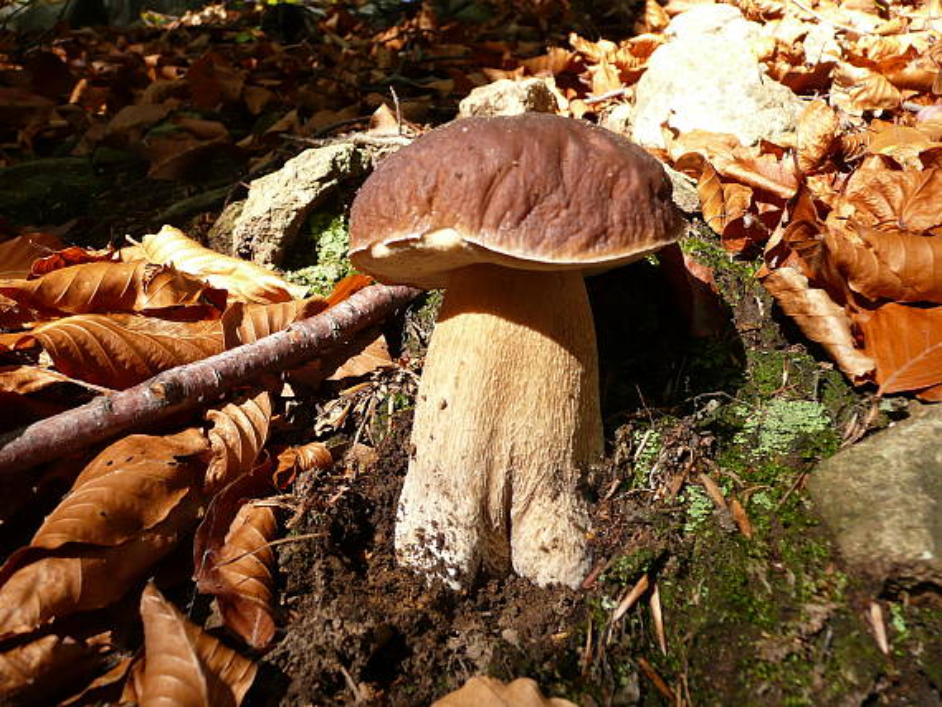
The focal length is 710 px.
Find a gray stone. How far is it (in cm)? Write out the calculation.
Position in the image: (711, 83)
Endpoints: (645, 71), (802, 104)
Span in the image = √((802 − 645)² + (104 − 71)²) = 160 px
Physical span ≈ 8.8 cm
Distance from the camera = focal length × physical span ÷ span in the image = 710 × 8.8 ÷ 160 = 39.1 cm
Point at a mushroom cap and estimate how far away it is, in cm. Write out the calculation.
Position in the image: (509, 200)
Endpoints: (351, 213), (668, 187)
Span in the image = √((668 − 351)² + (213 − 187)²) = 318 px
Physical span ≈ 8.8 cm
Distance from the camera = focal length × physical span ÷ span in the image = 710 × 8.8 ÷ 318 = 19.6 cm
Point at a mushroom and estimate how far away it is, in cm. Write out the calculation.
Position in the image: (506, 329)
Endpoints: (490, 570), (526, 114)
Span in the image = √((526 − 490)² + (570 − 114)²) = 457 px
Physical span ≈ 14.6 cm
Distance from the camera = focal length × physical span ÷ span in the image = 710 × 14.6 ÷ 457 = 22.7 cm
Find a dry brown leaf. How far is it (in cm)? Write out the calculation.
Position in the image: (123, 346)
Endpoints: (19, 344), (222, 344)
Span in the image = 222 − 19 = 203 px
Physical span ≈ 7.3 cm
Distance from the camera = focal length × physical span ÷ span in the image = 710 × 7.3 ÷ 203 = 25.5 cm
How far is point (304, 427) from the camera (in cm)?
27.7
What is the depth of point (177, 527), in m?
0.22
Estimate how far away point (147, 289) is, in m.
0.29
